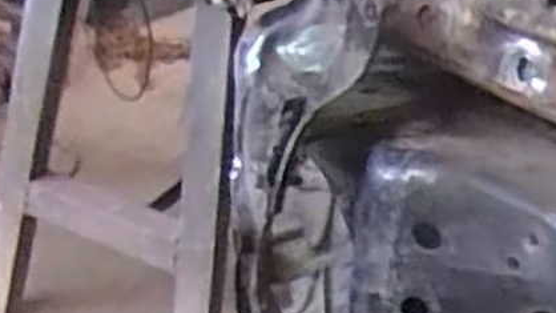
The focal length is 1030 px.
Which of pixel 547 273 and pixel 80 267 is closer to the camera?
pixel 547 273

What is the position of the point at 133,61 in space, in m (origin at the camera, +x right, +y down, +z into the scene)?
(-0.325, -0.213, 2.299)

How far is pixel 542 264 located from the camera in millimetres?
434

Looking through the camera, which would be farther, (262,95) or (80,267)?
(80,267)

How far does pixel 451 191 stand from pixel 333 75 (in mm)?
76

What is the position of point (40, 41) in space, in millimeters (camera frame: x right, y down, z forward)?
(-293, -141, 1255)

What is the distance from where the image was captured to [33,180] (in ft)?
4.347

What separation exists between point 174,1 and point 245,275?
2.011 metres

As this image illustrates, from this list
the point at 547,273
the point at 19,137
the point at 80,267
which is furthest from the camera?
the point at 80,267

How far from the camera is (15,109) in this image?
1274 millimetres

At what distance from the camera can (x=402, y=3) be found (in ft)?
1.684

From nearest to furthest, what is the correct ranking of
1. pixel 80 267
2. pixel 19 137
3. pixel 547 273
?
pixel 547 273
pixel 19 137
pixel 80 267

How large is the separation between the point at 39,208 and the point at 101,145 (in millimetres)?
590

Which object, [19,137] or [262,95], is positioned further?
[19,137]

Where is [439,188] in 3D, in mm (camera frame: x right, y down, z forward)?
(74, 15, 472)

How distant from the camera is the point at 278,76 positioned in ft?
1.665

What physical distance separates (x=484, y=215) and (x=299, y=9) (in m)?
0.152

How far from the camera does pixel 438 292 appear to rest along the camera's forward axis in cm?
47.8

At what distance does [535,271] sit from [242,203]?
15.4 centimetres

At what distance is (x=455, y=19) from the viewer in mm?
484

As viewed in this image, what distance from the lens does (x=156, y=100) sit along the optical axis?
2.235m

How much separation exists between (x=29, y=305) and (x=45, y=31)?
454 mm

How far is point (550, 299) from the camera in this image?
43.4 centimetres
